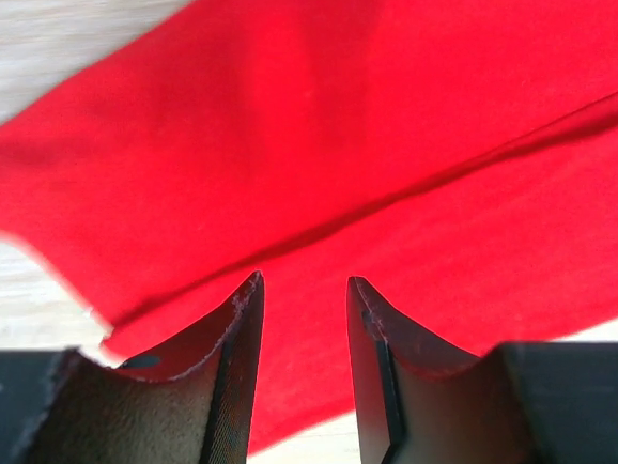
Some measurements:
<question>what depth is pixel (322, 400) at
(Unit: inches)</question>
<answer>10.3 inches.</answer>
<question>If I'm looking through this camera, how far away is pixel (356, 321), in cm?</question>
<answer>11.9 centimeters.</answer>
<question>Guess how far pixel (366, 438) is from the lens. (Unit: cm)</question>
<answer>10.3 centimeters.</answer>
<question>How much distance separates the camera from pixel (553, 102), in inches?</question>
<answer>6.5 inches.</answer>
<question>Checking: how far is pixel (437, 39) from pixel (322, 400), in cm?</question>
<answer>21.0 centimeters.</answer>
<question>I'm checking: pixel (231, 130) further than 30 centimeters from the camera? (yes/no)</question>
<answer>No.</answer>
